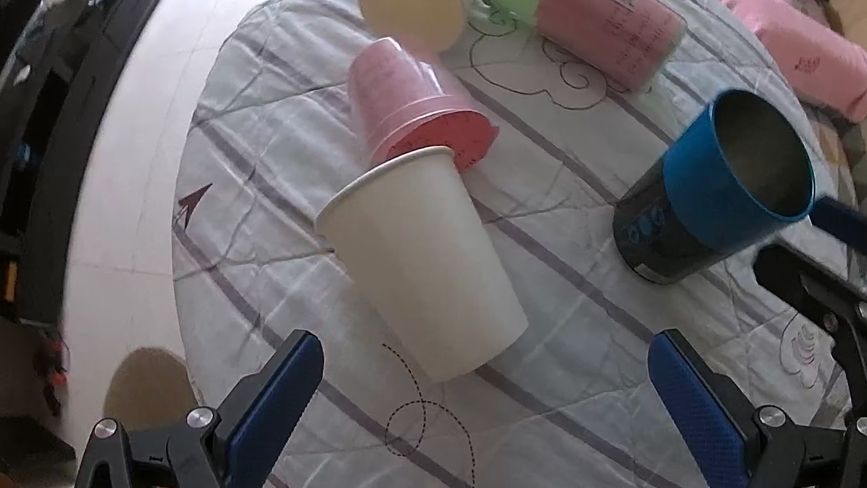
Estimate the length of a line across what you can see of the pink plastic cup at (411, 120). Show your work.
Actual size: about 8.4 cm
Opposite edges: (347, 82), (480, 161)
Apparent size = sqrt((480 - 347)^2 + (161 - 82)^2) = 155 px
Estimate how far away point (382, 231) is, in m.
0.15
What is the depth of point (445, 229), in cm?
15.3
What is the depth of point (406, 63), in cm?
18.3
